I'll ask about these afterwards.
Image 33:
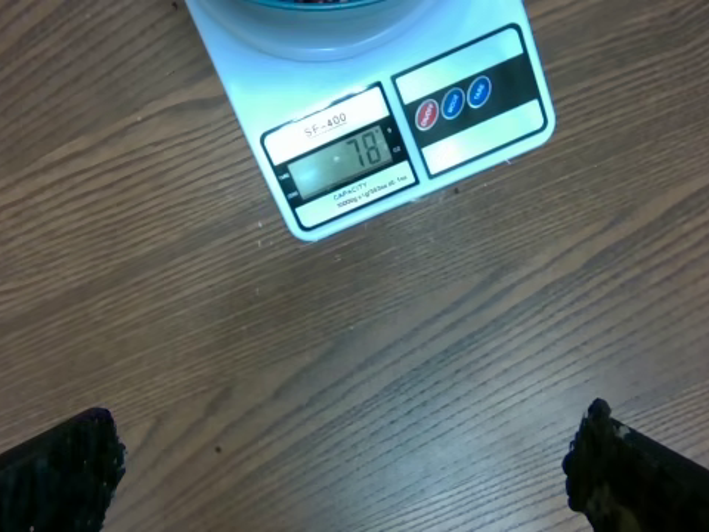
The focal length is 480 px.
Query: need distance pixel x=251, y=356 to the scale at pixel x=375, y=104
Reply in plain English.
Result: About 16 cm, straight-line.
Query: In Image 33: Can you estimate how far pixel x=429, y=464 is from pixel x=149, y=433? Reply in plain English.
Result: 18 cm or so.
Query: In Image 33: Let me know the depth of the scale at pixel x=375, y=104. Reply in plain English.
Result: Its depth is about 25 cm.
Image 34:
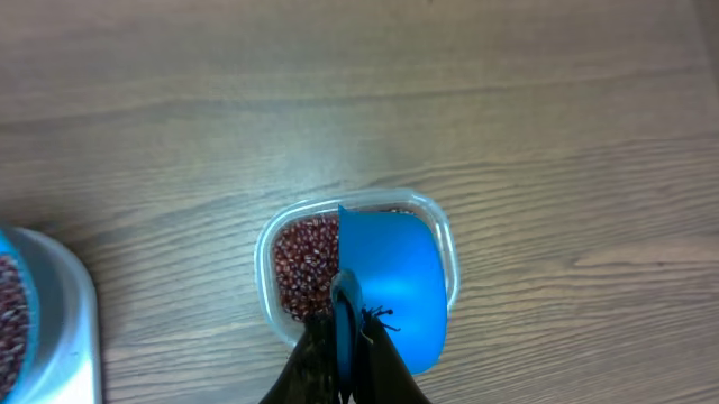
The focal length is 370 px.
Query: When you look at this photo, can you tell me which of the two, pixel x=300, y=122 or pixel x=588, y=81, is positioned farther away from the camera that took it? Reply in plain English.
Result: Pixel x=588, y=81 is the farther one.
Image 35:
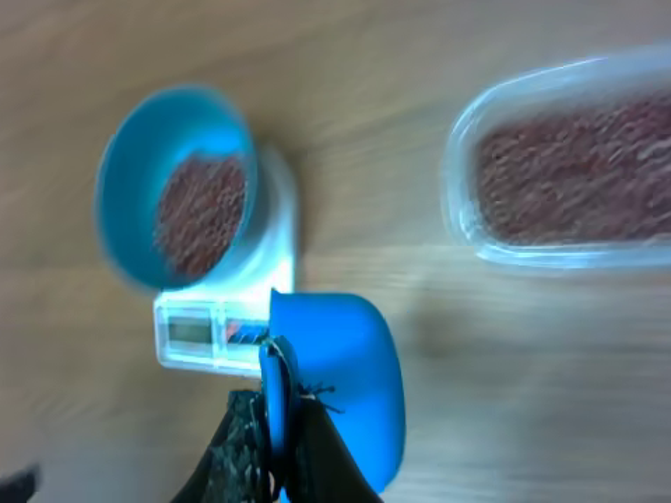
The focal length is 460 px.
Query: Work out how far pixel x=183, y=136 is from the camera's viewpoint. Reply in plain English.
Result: 41 cm from the camera.
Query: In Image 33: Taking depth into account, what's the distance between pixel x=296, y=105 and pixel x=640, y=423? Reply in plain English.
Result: 28 cm
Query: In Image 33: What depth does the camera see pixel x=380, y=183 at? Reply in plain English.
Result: 26 cm.
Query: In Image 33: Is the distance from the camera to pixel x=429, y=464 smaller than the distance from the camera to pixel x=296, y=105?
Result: no
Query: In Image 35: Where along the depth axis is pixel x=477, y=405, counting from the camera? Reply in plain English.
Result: Looks like 35 cm.
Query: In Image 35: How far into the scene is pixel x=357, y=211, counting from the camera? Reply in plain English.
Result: The depth is 40 cm.
